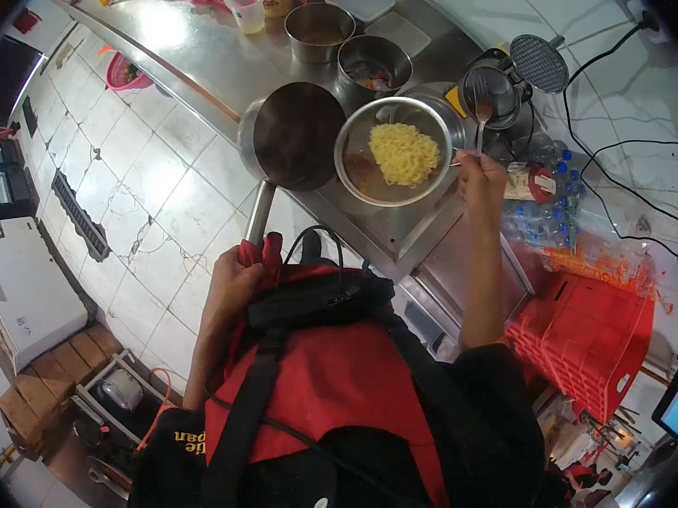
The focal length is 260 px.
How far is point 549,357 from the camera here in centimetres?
64.5

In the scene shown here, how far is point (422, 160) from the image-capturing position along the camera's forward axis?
0.387 meters

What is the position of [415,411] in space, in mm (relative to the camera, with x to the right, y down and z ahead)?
(72, 146, 202)

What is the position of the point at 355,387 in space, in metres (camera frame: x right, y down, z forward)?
(0.016, 0.125, 0.223)

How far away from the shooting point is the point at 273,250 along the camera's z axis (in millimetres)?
441

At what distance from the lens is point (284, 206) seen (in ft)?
4.517

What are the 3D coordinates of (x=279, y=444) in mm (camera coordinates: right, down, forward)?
(-47, 151, 163)

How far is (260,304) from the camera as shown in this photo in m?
0.358

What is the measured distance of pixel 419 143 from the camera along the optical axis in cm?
38.8

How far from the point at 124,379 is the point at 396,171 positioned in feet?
5.673

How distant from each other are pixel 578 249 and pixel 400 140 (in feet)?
1.925

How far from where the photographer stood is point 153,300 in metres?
1.378

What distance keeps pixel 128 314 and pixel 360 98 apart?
1926mm

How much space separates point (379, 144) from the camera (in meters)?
0.412

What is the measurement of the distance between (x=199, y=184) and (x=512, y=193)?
4.816 ft

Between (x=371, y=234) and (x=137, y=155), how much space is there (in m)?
1.617

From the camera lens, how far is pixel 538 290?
72.9 cm

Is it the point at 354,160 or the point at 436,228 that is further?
the point at 436,228

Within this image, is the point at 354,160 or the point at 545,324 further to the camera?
the point at 545,324

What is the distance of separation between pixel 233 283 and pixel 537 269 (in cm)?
91.1
